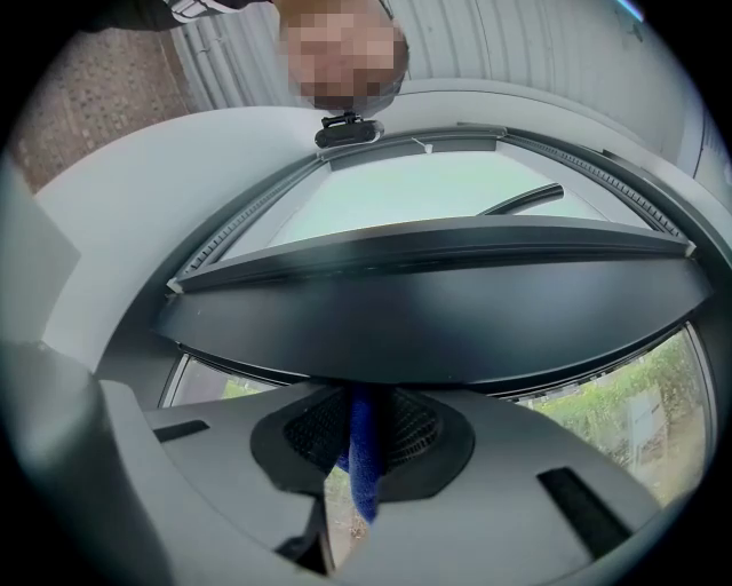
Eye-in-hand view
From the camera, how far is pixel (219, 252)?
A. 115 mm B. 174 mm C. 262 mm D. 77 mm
C. 262 mm
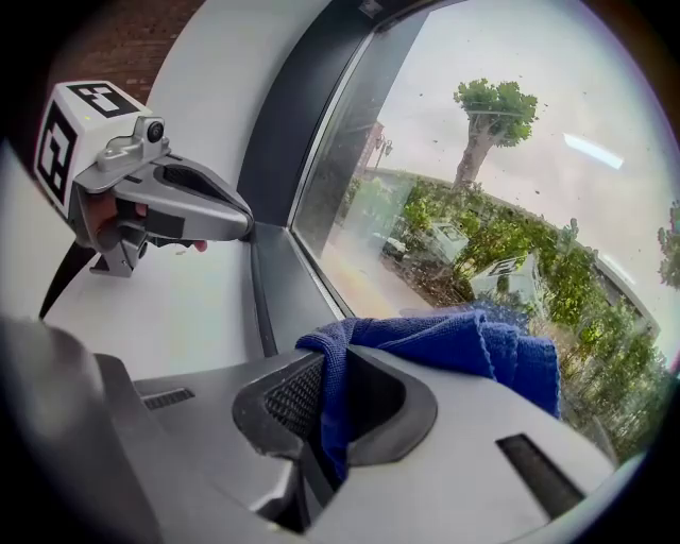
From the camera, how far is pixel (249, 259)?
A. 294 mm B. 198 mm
A. 294 mm
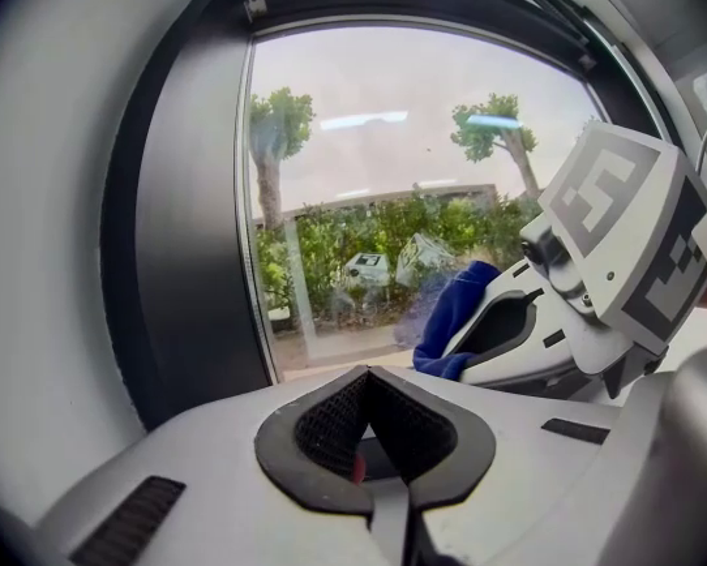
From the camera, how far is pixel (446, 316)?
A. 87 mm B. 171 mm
B. 171 mm
